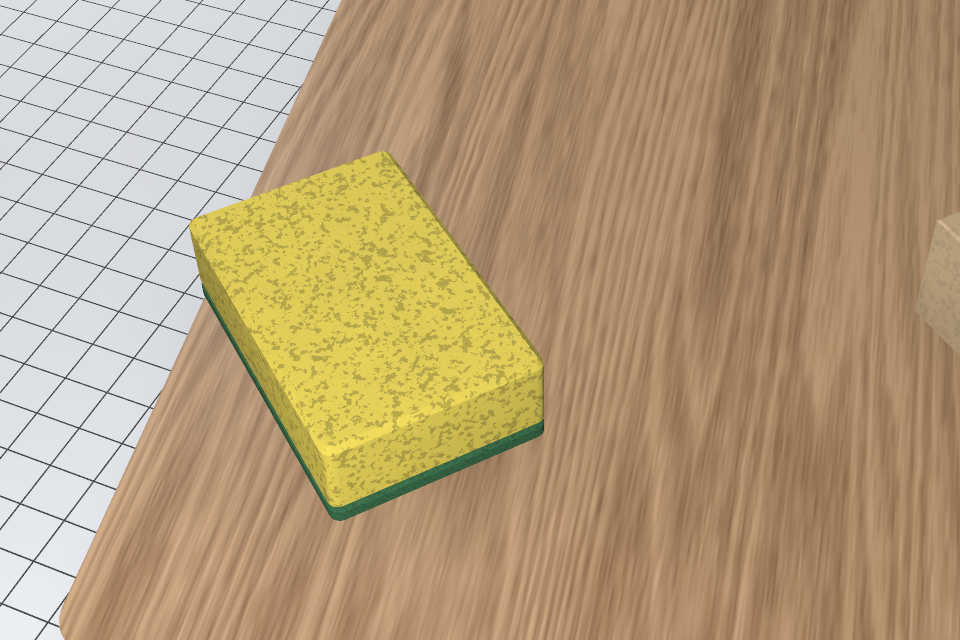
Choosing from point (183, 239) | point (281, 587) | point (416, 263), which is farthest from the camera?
point (183, 239)

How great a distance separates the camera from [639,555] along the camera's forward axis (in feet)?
1.607

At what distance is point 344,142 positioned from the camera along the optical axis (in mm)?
622

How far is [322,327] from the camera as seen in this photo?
20.05 inches

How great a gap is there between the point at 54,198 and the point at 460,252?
6.77 inches

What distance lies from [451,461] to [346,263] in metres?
0.073

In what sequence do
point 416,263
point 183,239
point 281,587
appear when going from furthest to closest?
point 183,239 > point 416,263 > point 281,587

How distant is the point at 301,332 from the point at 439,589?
0.296 feet

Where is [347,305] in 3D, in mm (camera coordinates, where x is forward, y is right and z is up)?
(515, -42, 5)

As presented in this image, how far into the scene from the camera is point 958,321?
20.95 inches

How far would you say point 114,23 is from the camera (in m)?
0.681

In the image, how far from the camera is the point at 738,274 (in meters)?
0.568

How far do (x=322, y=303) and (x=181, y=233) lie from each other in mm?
101

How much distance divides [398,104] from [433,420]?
0.613 feet

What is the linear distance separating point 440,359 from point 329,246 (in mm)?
62

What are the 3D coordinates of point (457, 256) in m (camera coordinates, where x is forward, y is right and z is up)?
(0.529, -0.007, 0.020)

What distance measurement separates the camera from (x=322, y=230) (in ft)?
1.768

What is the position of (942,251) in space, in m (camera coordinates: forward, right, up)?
(0.526, 0.148, 0.022)

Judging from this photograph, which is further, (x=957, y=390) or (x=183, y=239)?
(x=183, y=239)

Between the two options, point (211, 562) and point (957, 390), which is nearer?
point (211, 562)

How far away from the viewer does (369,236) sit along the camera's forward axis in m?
0.536

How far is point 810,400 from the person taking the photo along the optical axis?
1.735 ft
